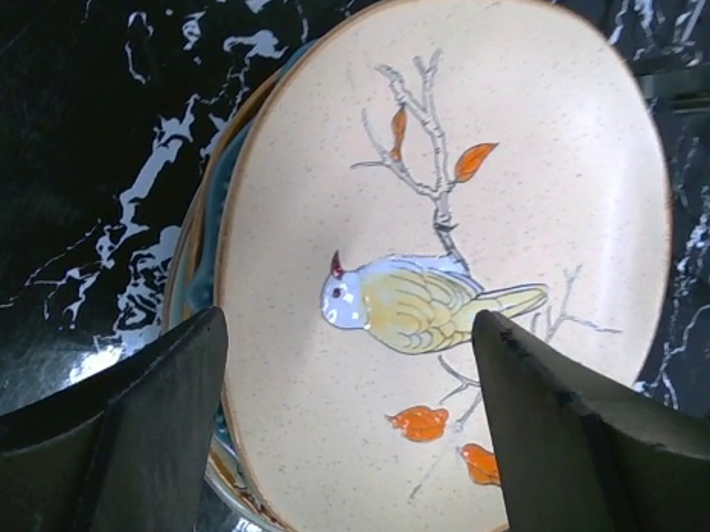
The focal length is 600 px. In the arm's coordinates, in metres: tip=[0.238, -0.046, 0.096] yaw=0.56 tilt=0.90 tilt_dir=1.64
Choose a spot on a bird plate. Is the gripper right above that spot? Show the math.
Bird plate: pixel (456, 160)
Spot straight below the gripper: (289, 301)
Gap right in the picture ≈ 0.066 m
Gap up in the picture ≈ 0.045 m
Picture right, in the arm's axes = (cos(yaw), sin(yaw)) = (cos(0.56), sin(0.56)) = (0.847, 0.531)
Picture up, in the arm's axes = (-sin(yaw), cos(yaw)) = (-0.531, 0.847)
Move = gap right · picture right + gap up · picture up = 0.066 · (0.847, 0.531) + 0.045 · (-0.531, 0.847) = (0.032, 0.073) m
Target = tip + move = (0.238, -0.046) + (0.032, 0.073) = (0.270, 0.027) m
Distance to move = √(0.032² + 0.073²) = 0.080 m
Lined up (within 0.02 m)? 0.080 ≥ 0.02, so no
